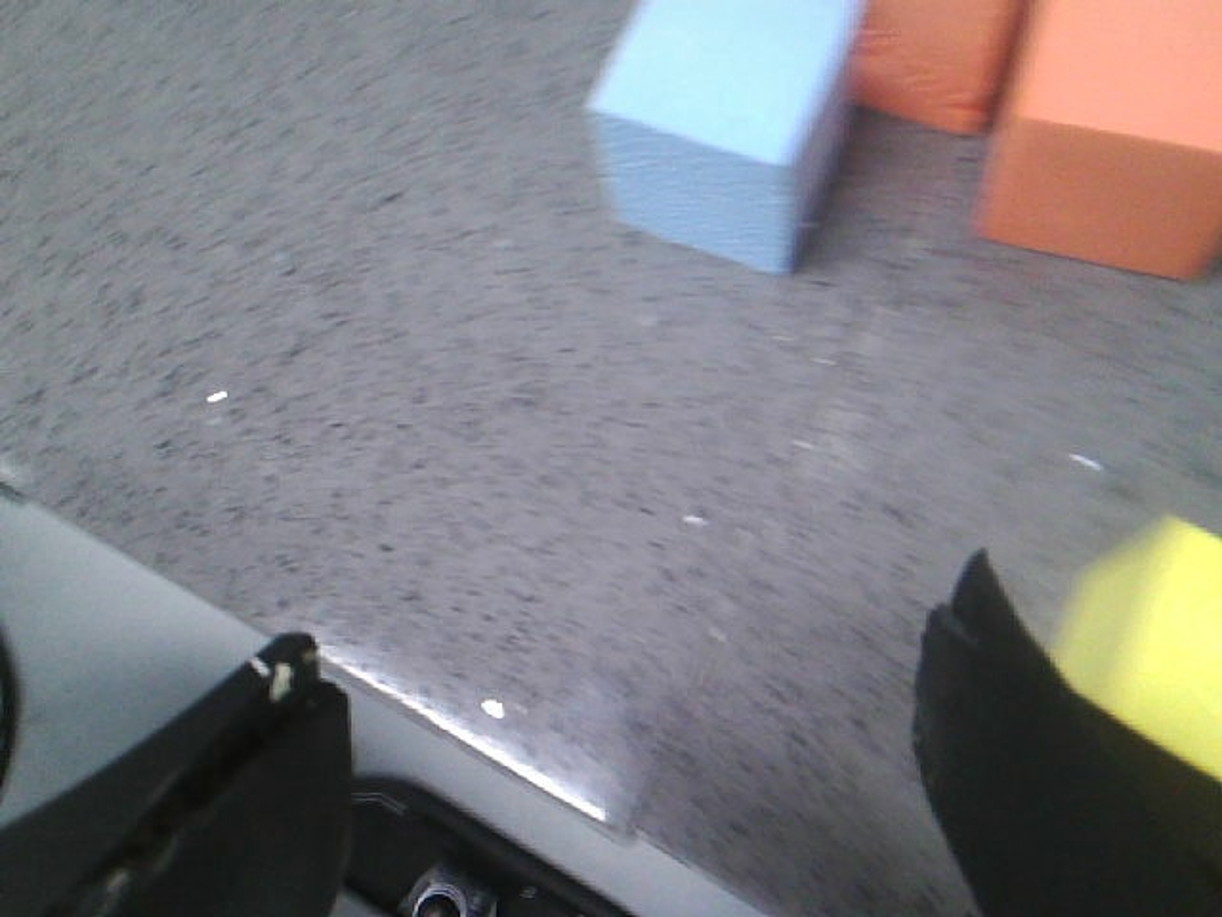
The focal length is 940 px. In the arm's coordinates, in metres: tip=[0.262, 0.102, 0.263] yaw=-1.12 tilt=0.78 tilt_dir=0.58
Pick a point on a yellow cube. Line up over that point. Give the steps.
Yellow cube: at (1138, 644)
Where the gripper would land: (698, 777)
Error right in the picture ≈ 0.095 m
Error up in the picture ≈ 0.020 m
Picture right, in the arm's axes = (cos(yaw), sin(yaw)) = (cos(-1.12), sin(-1.12)) = (0.436, -0.900)
Picture up, in the arm's axes = (-sin(yaw), cos(yaw)) = (0.900, 0.436)
Move = error right × picture right + error up × picture up = 0.095 × (0.436, -0.900) + 0.020 × (0.900, 0.436) = (0.059, -0.077) m
Target = tip + move = (0.262, 0.102) + (0.059, -0.077) = (0.321, 0.025) m
Distance to move = √(0.059² + (-0.077)²) = 0.097 m
Lined up before moving (within 0.02 m)? 0.097 ≥ 0.02, so no
